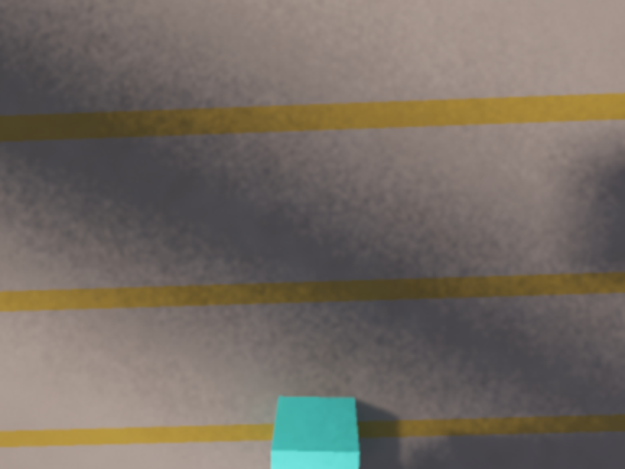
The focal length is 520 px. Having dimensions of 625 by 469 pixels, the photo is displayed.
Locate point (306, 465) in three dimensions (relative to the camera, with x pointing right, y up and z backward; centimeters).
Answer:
(-0.1, -6.0, -13.5)

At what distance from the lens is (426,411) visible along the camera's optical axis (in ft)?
0.509

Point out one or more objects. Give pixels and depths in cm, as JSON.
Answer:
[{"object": "cube", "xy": [315, 458], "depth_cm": 13.4}]

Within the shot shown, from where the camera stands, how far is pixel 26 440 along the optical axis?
16.2 centimetres

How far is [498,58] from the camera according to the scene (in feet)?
0.401

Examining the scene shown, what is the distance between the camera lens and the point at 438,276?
14.1cm

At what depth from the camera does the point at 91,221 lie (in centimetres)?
13.8

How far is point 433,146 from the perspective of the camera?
12.9 centimetres

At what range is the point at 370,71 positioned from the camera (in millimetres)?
124

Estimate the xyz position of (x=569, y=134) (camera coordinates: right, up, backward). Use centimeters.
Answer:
(6.3, 2.4, -12.8)

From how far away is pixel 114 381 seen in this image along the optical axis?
0.154 m
